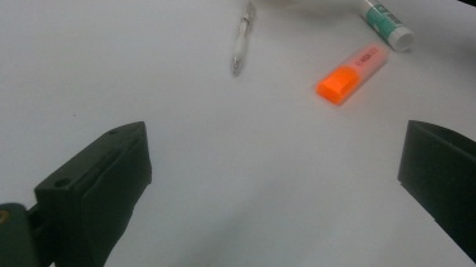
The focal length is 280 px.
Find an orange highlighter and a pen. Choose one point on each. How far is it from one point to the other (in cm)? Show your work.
Orange highlighter: pixel (338, 86), depth: about 23.6 cm
Pen: pixel (240, 45), depth: about 28.4 cm
Difference across the image: about 9.7 cm
Depth difference = 28.4 - 23.6 = 4.8 cm
Distance = sqrt(difference across the image^2 + depth difference^2) = sqrt(9.7^2 + 4.8^2) = 10.8 cm
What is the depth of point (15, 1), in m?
0.289
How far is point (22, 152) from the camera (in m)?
0.166
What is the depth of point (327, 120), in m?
0.221
